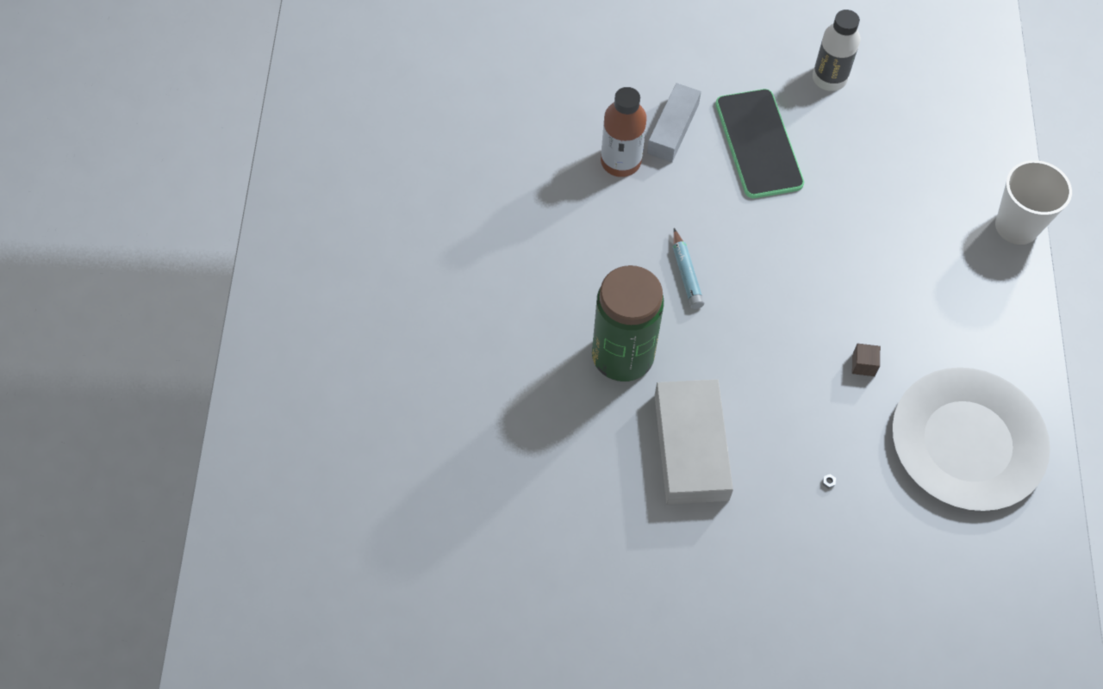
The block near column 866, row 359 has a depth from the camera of 5 feet.
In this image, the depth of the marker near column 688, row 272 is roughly 6 feet.
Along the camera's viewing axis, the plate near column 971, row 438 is 5 feet out.
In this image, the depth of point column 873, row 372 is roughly 5 feet.
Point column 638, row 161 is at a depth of 6 feet.
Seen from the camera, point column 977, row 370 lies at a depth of 5 feet.
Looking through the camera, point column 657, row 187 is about 6 feet away.
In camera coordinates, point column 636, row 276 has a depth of 5 feet.
